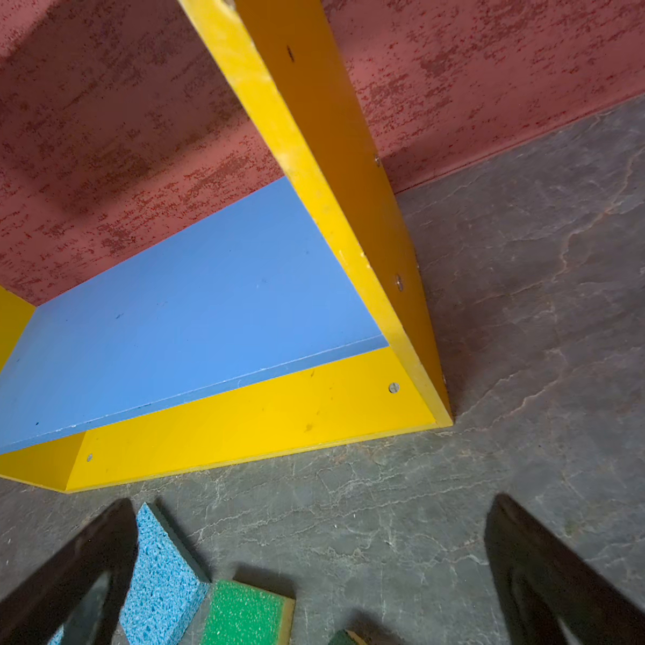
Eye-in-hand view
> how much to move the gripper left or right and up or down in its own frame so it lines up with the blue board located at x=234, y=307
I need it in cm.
Left: 5.2 cm, down: 3.6 cm.
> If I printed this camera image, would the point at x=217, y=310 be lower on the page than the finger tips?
No.
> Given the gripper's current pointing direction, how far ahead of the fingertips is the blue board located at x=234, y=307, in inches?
Approximately 7.6 in.
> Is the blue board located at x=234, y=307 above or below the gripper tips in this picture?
Above.
